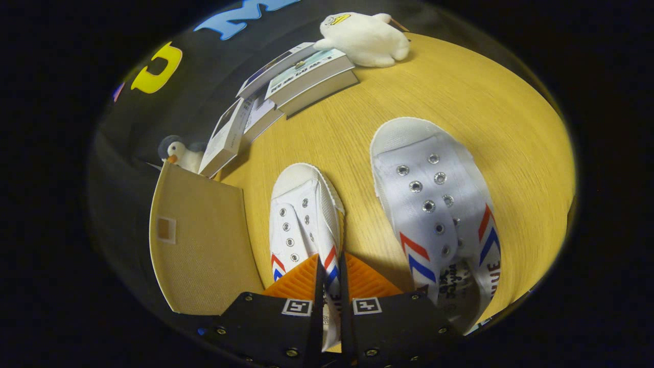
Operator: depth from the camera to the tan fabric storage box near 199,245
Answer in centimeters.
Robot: 17 cm
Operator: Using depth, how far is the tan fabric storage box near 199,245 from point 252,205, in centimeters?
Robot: 14 cm
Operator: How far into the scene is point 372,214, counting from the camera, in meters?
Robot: 0.17 m
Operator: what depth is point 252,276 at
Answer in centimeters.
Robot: 22 cm
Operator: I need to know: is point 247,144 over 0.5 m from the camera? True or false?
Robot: false
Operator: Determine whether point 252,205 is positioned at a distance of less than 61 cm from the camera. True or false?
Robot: true
